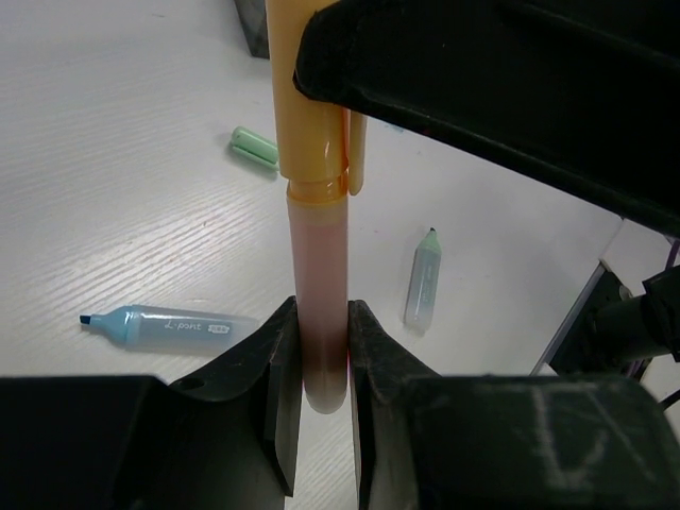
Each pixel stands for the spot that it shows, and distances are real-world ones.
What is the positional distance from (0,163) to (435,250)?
324mm

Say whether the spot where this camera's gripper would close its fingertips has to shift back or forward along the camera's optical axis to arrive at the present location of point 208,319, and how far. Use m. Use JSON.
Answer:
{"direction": "forward", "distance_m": 0.115}

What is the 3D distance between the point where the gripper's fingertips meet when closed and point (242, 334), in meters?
0.14

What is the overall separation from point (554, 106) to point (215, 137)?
30.1cm

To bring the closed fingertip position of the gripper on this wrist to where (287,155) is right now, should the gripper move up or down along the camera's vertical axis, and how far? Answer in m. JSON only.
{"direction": "up", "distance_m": 0.038}

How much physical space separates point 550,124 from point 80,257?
26.6 cm

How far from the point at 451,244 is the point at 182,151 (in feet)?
0.84

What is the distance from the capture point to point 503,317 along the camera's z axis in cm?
40.5

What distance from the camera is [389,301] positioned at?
0.35 m

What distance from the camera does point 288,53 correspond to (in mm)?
75

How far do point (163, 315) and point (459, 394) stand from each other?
0.25 meters

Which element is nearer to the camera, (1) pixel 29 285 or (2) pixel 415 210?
(1) pixel 29 285

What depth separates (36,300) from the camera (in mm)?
232

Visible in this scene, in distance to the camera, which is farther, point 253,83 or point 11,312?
point 253,83

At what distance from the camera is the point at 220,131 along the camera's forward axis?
0.33 meters

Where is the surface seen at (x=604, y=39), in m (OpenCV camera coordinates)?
(0.043, -0.036, 0.067)

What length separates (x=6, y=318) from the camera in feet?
0.73

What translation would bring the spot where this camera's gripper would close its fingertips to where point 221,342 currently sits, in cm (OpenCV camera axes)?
(-7.2, 3.6, 11.7)

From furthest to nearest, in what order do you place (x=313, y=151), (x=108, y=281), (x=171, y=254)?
(x=171, y=254), (x=108, y=281), (x=313, y=151)

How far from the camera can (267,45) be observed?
37.8 centimetres

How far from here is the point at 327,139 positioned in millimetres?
84

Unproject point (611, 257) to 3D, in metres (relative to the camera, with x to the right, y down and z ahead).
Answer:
(0.355, -0.005, 0.544)

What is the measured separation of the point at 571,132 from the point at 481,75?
0.062 ft

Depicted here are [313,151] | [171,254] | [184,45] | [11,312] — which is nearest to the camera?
[313,151]

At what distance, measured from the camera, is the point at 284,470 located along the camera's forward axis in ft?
0.22

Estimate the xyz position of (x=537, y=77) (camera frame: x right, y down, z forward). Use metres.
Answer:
(0.033, -0.031, 0.070)
